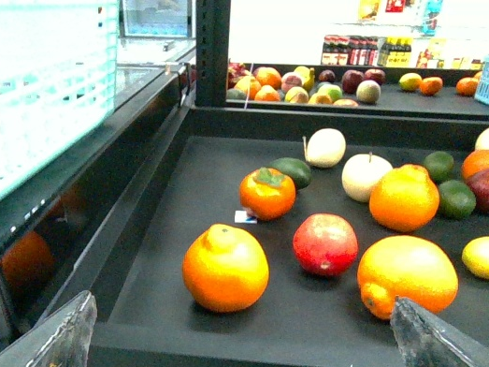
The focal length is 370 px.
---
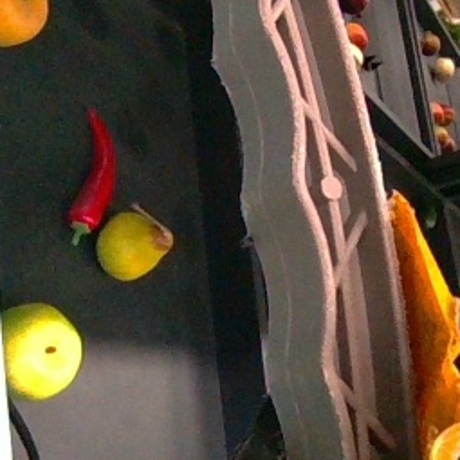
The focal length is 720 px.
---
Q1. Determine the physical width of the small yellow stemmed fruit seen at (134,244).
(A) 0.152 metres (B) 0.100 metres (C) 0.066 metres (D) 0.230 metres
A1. (C) 0.066 metres

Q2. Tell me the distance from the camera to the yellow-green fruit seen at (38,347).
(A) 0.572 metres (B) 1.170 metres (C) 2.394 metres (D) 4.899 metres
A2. (A) 0.572 metres

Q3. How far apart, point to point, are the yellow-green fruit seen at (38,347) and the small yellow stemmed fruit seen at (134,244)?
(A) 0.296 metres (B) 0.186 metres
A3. (B) 0.186 metres

